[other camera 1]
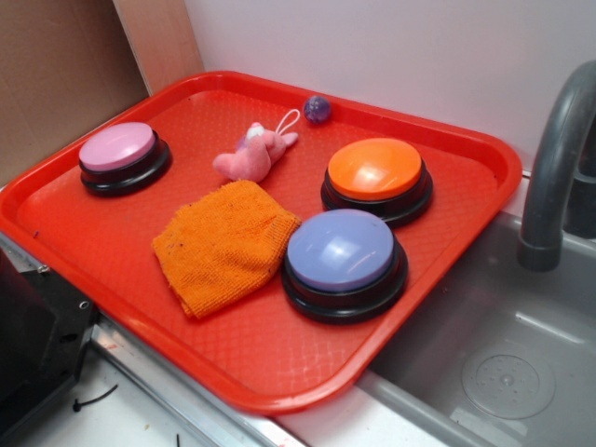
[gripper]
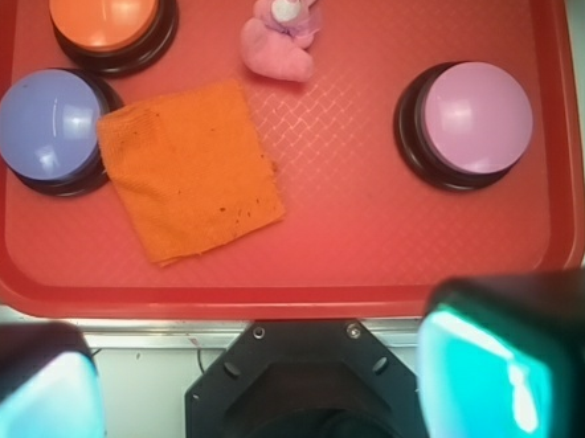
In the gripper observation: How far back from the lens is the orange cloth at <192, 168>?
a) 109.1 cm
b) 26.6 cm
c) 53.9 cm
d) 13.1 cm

b

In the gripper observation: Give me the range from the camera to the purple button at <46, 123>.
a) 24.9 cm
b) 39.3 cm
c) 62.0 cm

a

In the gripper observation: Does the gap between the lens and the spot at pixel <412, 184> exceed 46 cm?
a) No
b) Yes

a

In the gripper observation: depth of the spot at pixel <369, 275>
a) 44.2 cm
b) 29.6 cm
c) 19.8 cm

b

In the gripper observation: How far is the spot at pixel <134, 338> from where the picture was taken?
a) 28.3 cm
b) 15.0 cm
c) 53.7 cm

a

